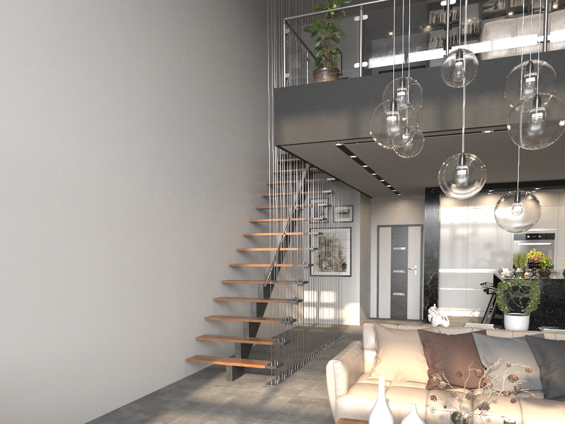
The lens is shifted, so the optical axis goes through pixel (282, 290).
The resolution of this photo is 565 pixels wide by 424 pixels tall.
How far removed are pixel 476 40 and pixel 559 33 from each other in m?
0.68

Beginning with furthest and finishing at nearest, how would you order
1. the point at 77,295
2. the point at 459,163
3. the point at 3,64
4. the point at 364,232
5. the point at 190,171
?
the point at 364,232
the point at 190,171
the point at 77,295
the point at 3,64
the point at 459,163

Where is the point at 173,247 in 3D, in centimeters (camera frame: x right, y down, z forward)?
(-125, -49, 554)

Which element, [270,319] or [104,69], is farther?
[270,319]

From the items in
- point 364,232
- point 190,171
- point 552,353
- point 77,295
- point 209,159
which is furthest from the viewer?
point 364,232

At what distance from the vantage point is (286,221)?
7.26 metres

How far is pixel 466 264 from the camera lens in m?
9.06

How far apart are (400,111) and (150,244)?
348 centimetres

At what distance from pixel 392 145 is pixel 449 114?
2636 millimetres

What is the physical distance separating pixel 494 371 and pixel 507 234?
5744mm

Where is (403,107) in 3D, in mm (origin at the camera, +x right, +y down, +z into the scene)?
(570, -863, 2283)

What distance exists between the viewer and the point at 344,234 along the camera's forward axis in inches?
381

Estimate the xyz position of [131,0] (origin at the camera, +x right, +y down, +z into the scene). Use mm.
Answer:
(-1492, -2858, 4756)

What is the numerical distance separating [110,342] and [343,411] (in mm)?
2294

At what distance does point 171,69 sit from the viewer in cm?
544

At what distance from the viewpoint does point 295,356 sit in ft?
20.6

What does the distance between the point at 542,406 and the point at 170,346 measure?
3769 millimetres

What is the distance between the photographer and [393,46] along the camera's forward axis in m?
4.79

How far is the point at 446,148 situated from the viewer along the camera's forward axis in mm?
5460

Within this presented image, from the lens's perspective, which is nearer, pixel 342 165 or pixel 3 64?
pixel 3 64

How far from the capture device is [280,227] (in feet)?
28.6

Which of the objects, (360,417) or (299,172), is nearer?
(360,417)

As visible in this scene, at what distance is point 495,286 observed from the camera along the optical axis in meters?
7.65
